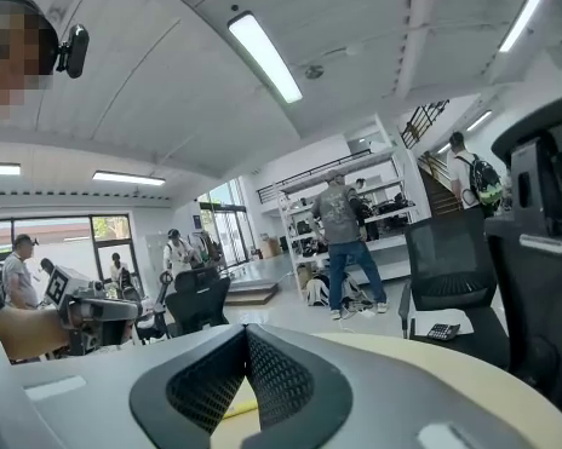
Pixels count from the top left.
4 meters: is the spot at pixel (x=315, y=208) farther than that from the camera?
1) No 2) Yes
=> 1
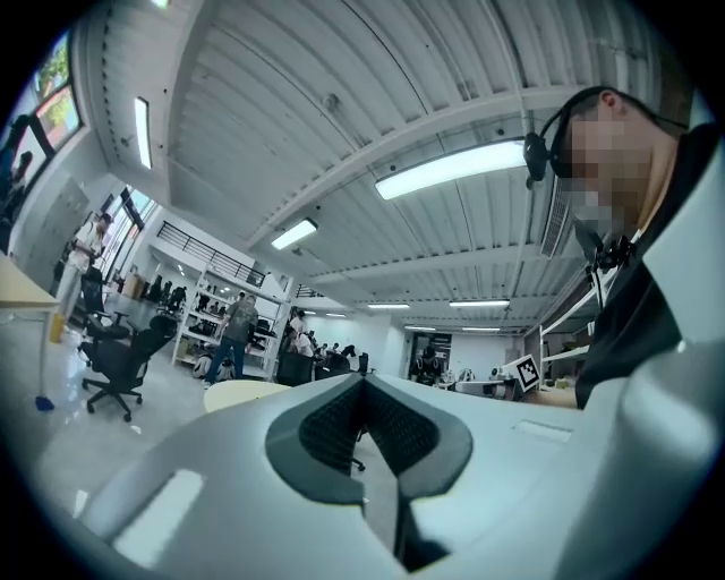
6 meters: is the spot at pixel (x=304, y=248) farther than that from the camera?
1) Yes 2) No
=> 2
